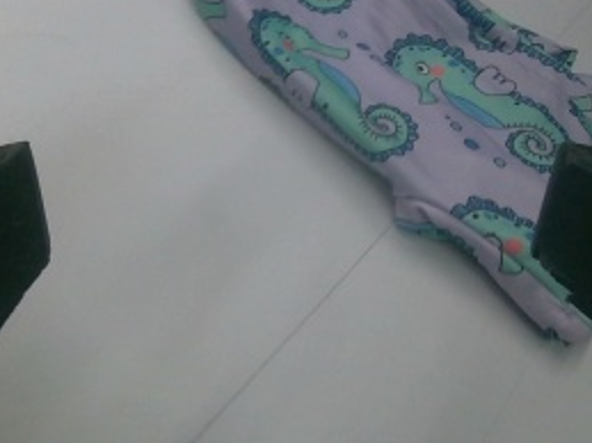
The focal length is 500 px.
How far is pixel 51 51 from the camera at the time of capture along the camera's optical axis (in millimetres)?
290

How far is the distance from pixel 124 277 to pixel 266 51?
14.8 cm

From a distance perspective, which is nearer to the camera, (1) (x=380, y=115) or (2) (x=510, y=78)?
(1) (x=380, y=115)

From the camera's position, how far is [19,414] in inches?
7.66

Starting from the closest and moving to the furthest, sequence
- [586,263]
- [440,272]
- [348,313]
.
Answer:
[586,263]
[348,313]
[440,272]

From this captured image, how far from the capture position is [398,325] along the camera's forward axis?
0.245 metres

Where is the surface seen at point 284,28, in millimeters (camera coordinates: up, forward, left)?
(117, 298, 7)

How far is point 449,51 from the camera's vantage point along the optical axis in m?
0.312

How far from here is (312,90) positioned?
271 millimetres

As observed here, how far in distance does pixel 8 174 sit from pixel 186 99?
0.744ft

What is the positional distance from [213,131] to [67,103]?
86 millimetres

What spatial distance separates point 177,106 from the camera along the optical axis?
28.5 centimetres

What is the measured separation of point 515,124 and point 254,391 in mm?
200

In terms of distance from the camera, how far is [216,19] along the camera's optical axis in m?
0.307

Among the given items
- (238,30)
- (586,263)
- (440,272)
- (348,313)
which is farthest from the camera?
(238,30)

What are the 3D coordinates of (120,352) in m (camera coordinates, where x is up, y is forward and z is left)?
(-0.058, 0.214, 0.077)

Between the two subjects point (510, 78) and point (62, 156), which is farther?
point (510, 78)

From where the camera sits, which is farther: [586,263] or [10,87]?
[10,87]

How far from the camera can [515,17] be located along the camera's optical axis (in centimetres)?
37.5

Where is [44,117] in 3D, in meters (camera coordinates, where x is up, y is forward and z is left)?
(0.058, 0.266, 0.141)

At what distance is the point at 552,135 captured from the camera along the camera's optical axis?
0.924 ft

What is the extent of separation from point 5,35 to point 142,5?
0.290 feet

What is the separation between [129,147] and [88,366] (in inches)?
4.65
